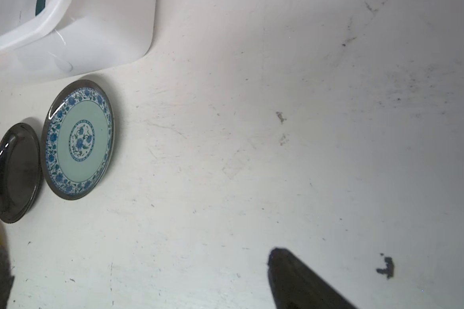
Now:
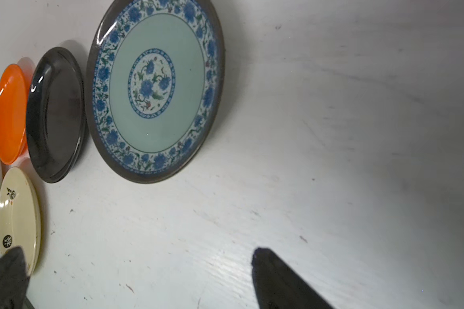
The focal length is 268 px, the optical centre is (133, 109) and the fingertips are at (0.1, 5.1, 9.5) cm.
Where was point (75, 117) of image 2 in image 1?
[30, 172]
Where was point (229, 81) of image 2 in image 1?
[118, 134]
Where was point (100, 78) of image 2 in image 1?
[51, 141]
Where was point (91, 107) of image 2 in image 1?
[45, 160]
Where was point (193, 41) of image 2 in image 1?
[102, 114]
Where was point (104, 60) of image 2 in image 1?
[53, 129]
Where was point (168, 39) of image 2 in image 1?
[90, 114]
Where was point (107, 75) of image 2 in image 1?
[55, 138]
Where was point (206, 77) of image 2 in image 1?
[108, 133]
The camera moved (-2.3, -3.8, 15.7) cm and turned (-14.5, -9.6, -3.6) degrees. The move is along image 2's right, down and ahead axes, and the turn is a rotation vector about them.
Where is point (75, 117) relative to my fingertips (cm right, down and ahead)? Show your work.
Same point in image 1: (30, 172)
Lens distortion: small, but non-square pixels can throw off triangulation
Depth by eye ≈ 30.1 cm
Right of the camera = (x − centre x) × depth ÷ focal length = (75 − 133) × 30.1 ÷ 268 = -6.5 cm
Down from the camera = (y − centre y) × depth ÷ focal length = (117 − 109) × 30.1 ÷ 268 = 0.9 cm
Offset = (right, down, depth) − fingertips = (-6.5, 0.9, 30.1) − (0.1, 5.1, 9.5) = (-6.6, -4.2, 20.6) cm
Is that point where the fingertips would close? no
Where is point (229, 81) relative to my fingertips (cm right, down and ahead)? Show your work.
Same point in image 1: (118, 134)
Lens distortion: small
Corrected for the turn = (118, 134) rotated by (14.5, 9.6, 3.6) degrees = (164, 66)
Disparity in x = 164 − 229 = -65 px
Pixels from centre = 164 − 133 = 31 px
Depth = (focal length × move right − pixels from centre × move ahead) ÷ disparity = (268 × (-2.3) − 31 × 15.7) ÷ (-65) = (-616.4 − 486.7) ÷ (-65) = -1103.1 ÷ (-65) = 17.0 cm
Right of the camera = (x − centre x) × depth ÷ focal length = (229 − 133) × 17.0 ÷ 268 = 6.1 cm
Down from the camera = (y − centre y) × depth ÷ focal length = (81 − 109) × 17.0 ÷ 268 = -1.8 cm
Offset = (right, down, depth) − fingertips = (6.1, -1.8, 17.0) − (0.1, 5.1, 9.5) = (6.0, -6.9, 7.5) cm
Is that point where the fingertips would close? no
